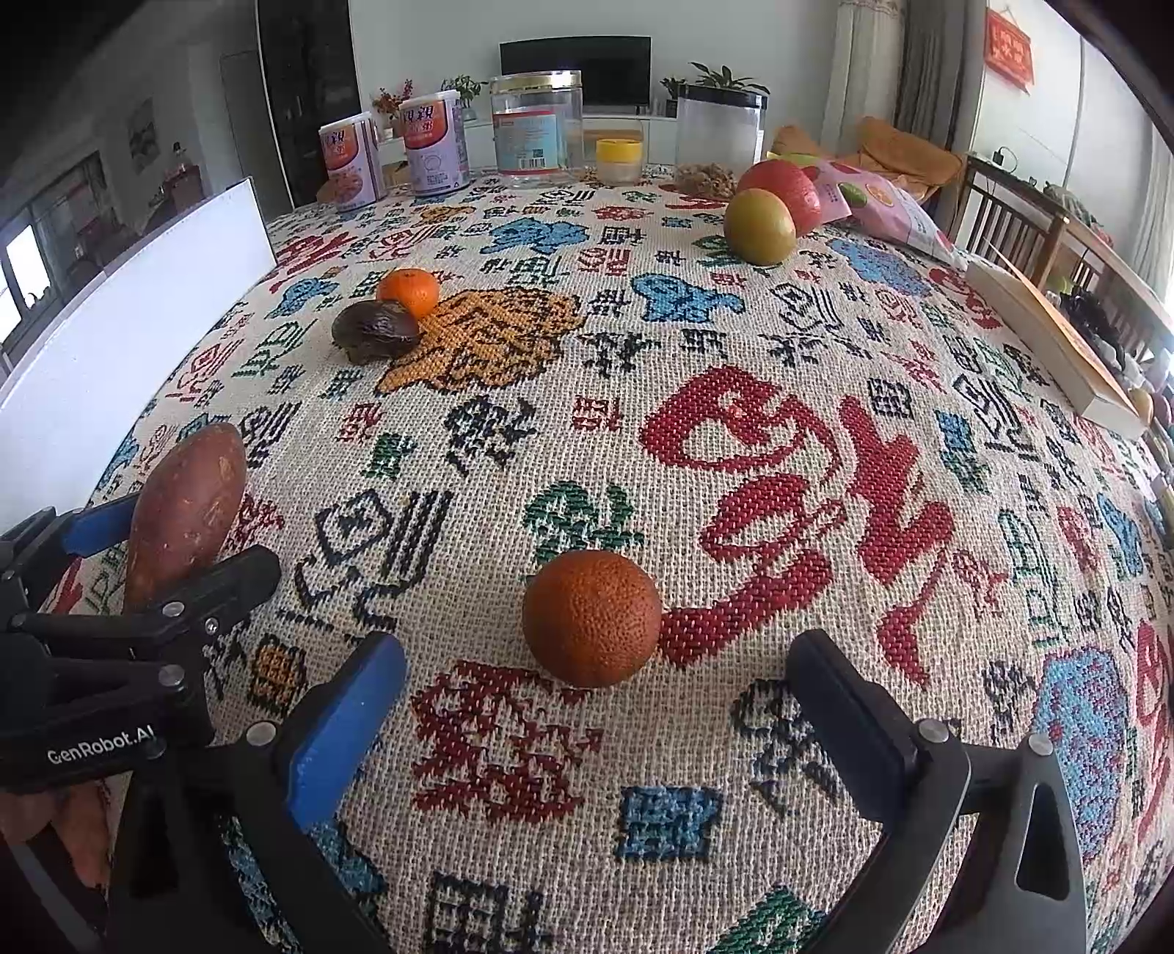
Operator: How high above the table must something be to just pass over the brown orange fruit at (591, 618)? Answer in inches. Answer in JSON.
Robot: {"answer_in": 1.0}
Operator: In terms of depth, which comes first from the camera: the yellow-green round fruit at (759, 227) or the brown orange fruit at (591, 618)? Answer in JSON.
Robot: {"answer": "brown orange fruit"}
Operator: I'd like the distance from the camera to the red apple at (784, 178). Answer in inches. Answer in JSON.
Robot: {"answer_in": 9.3}
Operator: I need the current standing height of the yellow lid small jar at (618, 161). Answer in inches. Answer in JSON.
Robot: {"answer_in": 1.7}
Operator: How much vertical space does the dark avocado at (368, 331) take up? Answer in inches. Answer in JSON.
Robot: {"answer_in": 1.1}
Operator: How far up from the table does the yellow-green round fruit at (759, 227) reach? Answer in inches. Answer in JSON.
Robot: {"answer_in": 1.7}
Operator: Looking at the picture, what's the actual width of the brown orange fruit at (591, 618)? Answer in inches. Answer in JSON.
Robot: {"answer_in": 1.2}
